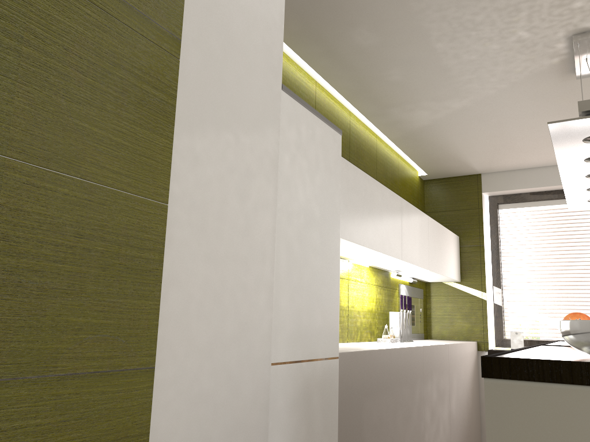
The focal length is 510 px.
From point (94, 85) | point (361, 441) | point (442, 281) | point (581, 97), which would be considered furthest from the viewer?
point (442, 281)

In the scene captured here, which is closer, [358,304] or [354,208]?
[354,208]

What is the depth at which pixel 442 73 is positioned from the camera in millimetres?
2998

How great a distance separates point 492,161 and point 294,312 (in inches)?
130

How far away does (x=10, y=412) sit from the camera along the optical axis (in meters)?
0.95

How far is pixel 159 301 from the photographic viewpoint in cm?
129

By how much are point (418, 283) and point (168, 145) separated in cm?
382

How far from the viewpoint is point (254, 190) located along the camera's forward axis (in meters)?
1.70

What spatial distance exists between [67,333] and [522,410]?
3.51 feet

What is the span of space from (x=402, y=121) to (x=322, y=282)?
6.64ft

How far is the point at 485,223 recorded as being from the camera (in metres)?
4.93

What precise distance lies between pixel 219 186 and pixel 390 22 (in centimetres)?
148

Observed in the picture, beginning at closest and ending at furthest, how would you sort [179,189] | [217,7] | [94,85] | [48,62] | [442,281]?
1. [48,62]
2. [94,85]
3. [179,189]
4. [217,7]
5. [442,281]

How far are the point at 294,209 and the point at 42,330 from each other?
1078mm

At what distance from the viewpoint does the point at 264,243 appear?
68.2 inches

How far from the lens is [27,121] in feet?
3.34

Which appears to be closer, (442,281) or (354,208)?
(354,208)

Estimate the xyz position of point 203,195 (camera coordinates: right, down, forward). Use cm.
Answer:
(-26, -7, 147)

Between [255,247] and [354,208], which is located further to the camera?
[354,208]

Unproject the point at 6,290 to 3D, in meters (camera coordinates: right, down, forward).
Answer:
(-0.54, 0.13, 0.96)

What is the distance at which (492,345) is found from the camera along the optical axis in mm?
4776

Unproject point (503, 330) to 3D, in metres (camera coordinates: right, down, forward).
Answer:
(1.92, 1.01, 4.72)

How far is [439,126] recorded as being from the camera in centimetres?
379
